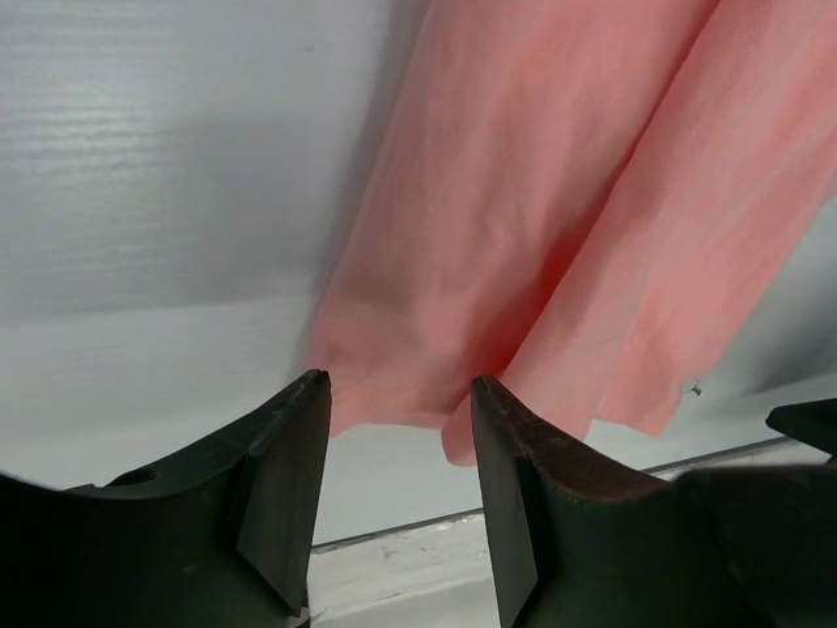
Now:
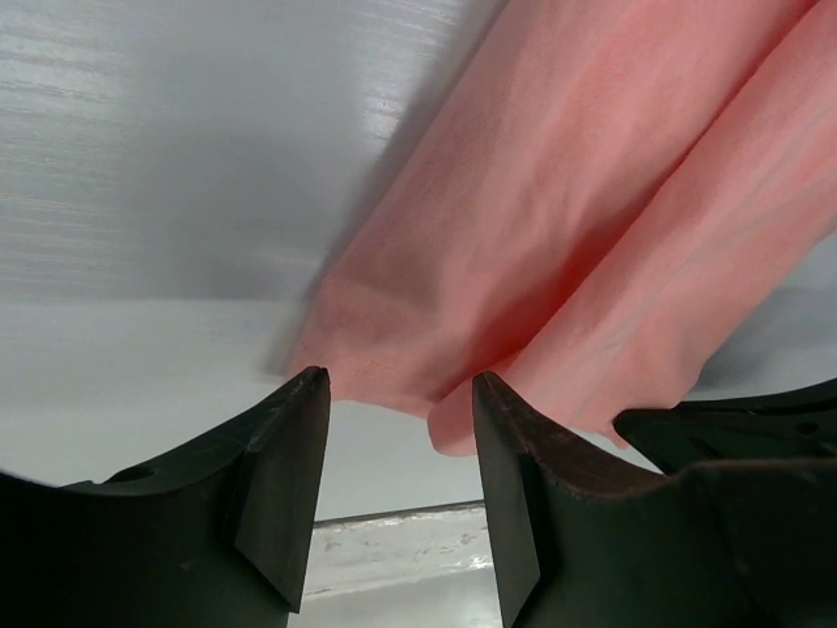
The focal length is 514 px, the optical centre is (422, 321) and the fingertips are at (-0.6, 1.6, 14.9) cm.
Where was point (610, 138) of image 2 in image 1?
[551, 146]
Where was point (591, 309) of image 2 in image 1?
[566, 314]
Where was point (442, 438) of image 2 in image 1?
[455, 450]
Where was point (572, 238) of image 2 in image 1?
[540, 248]
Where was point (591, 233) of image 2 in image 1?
[560, 241]
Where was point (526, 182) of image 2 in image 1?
[475, 205]
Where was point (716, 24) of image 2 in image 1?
[632, 20]
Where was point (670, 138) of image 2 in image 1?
[613, 136]
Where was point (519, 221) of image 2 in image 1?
[479, 239]
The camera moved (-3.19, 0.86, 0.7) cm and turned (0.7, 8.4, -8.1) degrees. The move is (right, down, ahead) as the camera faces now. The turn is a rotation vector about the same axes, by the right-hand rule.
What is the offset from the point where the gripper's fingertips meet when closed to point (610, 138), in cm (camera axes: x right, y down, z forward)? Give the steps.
Match in image 1: (551, 146)
Lens distortion: small
Corrected for the turn = (551, 146) rotated by (-0.7, -8.4, 8.1) degrees = (495, 172)
Shift in x = 495 - 610 = -115 px
Pixels from centre = 495 - 422 = 73 px
Depth = (focal length · move right - pixels from centre · move ahead) / shift = (514 · (-3.19) - 73 · 0.7) / (-115) = (-1639.66 - 51.1) / (-115) = -1690.76 / (-115) = 14.7 cm
Right of the camera = (x - centre x) · depth / focal length = (610 - 422) · 14.7 / 514 = 5.4 cm
Down from the camera = (y - centre y) · depth / focal length = (138 - 321) · 14.7 / 514 = -5.2 cm
Offset = (right, down, depth) - fingertips = (5.4, -5.2, 14.7) - (-0.6, 1.6, 14.9) = (6.0, -6.8, -0.2) cm
If I closed now, would that point be between the fingertips? no
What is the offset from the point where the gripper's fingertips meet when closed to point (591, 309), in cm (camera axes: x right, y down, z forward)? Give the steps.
Match in image 1: (566, 314)
Lens distortion: small
Corrected for the turn = (566, 314) rotated by (-0.7, -8.4, 8.1) degrees = (487, 335)
Shift in x = 487 - 591 = -104 px
Pixels from centre = 487 - 422 = 65 px
Depth = (focal length · move right - pixels from centre · move ahead) / shift = (514 · (-3.19) - 65 · 0.7) / (-104) = (-1639.66 - 45.5) / (-104) = -1685.16 / (-104) = 16.2 cm
Right of the camera = (x - centre x) · depth / focal length = (591 - 422) · 16.2 / 514 = 5.3 cm
Down from the camera = (y - centre y) · depth / focal length = (309 - 321) · 16.2 / 514 = -0.4 cm
Offset = (right, down, depth) - fingertips = (5.3, -0.4, 16.2) - (-0.6, 1.6, 14.9) = (5.9, -2.0, 1.3) cm
If I closed now, would that point be between the fingertips? no
